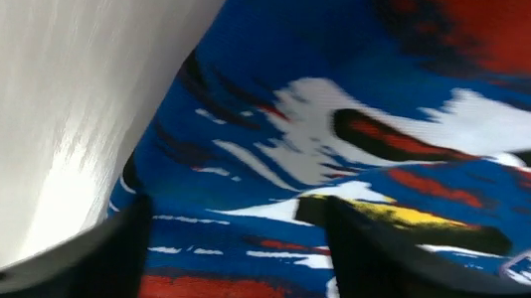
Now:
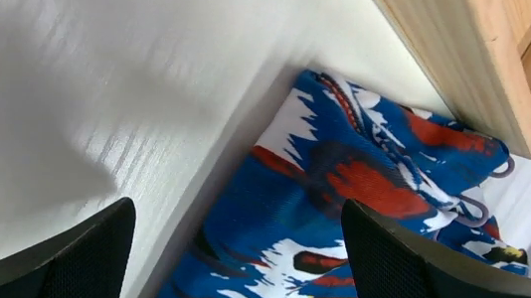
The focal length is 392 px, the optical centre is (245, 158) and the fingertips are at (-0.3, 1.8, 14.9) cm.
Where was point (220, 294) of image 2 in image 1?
[217, 146]
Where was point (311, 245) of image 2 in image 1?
[371, 104]
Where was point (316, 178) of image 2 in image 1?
out of view
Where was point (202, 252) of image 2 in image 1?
[188, 76]
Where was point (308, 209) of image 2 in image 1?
[362, 22]
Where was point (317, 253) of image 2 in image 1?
[382, 122]
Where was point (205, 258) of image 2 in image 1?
[190, 85]
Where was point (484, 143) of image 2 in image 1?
out of view
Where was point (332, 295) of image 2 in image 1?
[428, 208]
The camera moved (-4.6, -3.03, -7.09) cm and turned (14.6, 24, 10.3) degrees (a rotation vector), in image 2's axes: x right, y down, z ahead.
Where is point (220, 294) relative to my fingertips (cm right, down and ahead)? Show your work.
Same point in image 1: (217, 146)
Lens distortion: small
Without the rotation = (217, 146) rotated by (-14.6, -24, -10.3) degrees = (40, 277)
Parallax in x = 40 − 220 = -180 px
Pixels from centre = 40 − 245 = -205 px
Depth = (focal length × move right − pixels from centre × move ahead) ÷ parallax = (392 × (-4.6) − (-205) × (-7.09)) ÷ (-180) = (-1803.2 − 1453.45) ÷ (-180) = -3256.65 ÷ (-180) = 18.1 cm
Right of the camera = (x − centre x) × depth ÷ focal length = (220 − 245) × 18.1 ÷ 392 = -1.2 cm
Down from the camera = (y − centre y) × depth ÷ focal length = (294 − 158) × 18.1 ÷ 392 = 6.3 cm
From the fingertips = (right, down, depth) − fingertips = (-1.2, 6.3, 18.1) − (-0.3, 1.8, 14.9) = (-0.9, 4.5, 3.2) cm
If I closed now, would that point be between the fingertips? no
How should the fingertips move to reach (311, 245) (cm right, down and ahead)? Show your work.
Same point in image 1: (371, 104)
Lens distortion: small
Without the rotation = (371, 104) rotated by (-14.6, -24, -10.3) degrees = (200, 199)
Parallax in x = 200 − 311 = -111 px
Pixels from centre = 200 − 245 = -45 px
Depth = (focal length × move right − pixels from centre × move ahead) ÷ parallax = (392 × (-4.6) − (-45) × (-7.09)) ÷ (-111) = (-1803.2 − 319.05) ÷ (-111) = -2122.25 ÷ (-111) = 19.1 cm
Right of the camera = (x − centre x) × depth ÷ focal length = (311 − 245) × 19.1 ÷ 392 = 3.2 cm
Down from the camera = (y − centre y) × depth ÷ focal length = (245 − 158) × 19.1 ÷ 392 = 4.2 cm
From the fingertips = (right, down, depth) − fingertips = (3.2, 4.2, 19.1) − (-0.3, 1.8, 14.9) = (3.5, 2.4, 4.2) cm
If I closed now, would that point be between the fingertips? no
